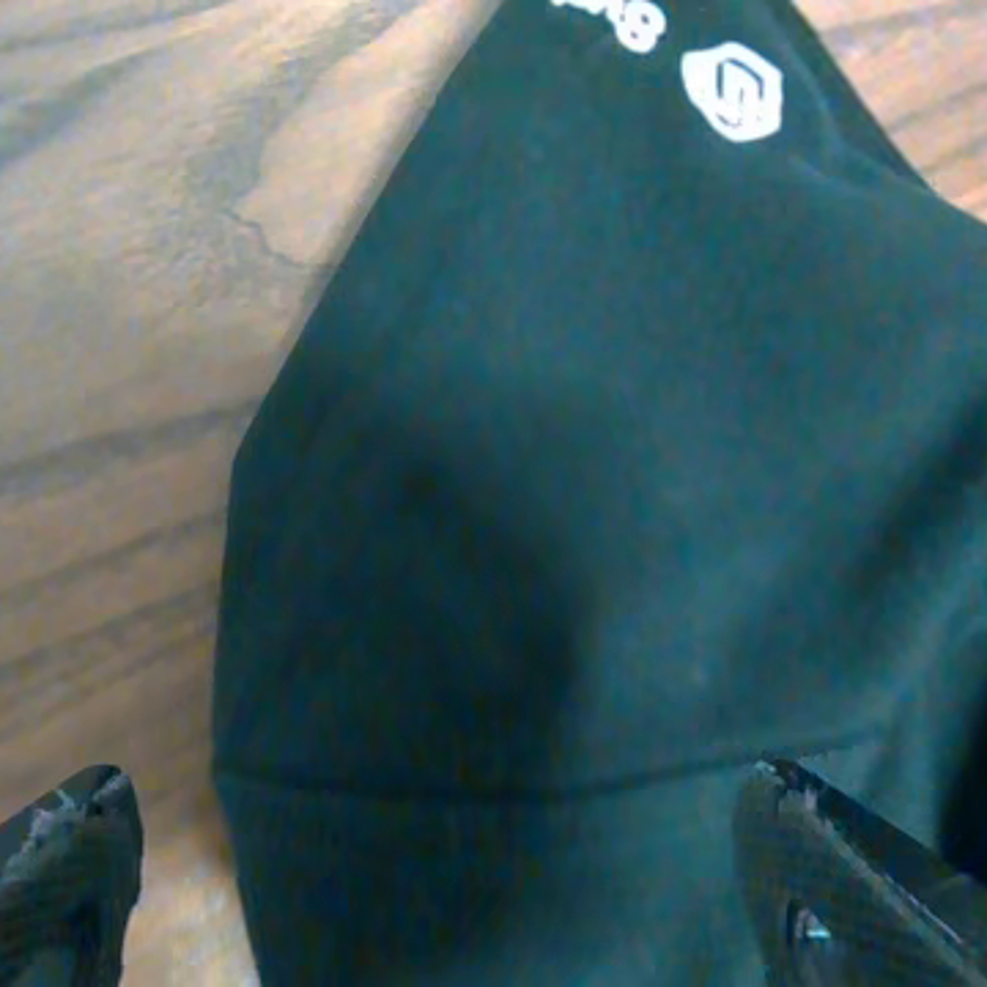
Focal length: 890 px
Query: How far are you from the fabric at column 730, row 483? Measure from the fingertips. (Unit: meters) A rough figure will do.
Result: 0.08 meters
